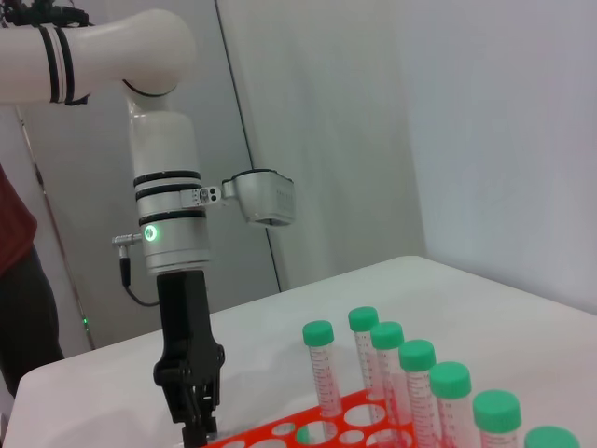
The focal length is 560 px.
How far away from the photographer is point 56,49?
0.440 m

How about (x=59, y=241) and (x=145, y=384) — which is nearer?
(x=145, y=384)

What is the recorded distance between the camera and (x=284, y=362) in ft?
2.181

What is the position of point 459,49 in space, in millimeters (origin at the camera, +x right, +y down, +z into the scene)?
(195, -223, 716)

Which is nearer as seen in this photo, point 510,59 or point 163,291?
point 163,291

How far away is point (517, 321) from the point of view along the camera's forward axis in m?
0.637

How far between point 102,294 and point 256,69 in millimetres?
920

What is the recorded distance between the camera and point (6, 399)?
1.773 metres

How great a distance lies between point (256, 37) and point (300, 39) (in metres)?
0.260

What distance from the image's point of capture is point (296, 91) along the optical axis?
1.519 meters

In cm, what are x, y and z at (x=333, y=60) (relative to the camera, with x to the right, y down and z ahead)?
(6.7, -38.5, 131.5)

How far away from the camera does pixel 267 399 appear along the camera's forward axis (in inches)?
23.04

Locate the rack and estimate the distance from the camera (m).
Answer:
(326, 428), 0.431 m

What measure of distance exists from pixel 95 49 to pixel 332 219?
3.722 feet

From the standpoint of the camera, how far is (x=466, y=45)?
0.702 metres

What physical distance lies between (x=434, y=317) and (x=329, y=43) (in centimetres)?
82.1

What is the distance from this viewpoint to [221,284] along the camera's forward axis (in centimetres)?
203.5

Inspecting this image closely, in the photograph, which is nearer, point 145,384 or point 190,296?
point 190,296
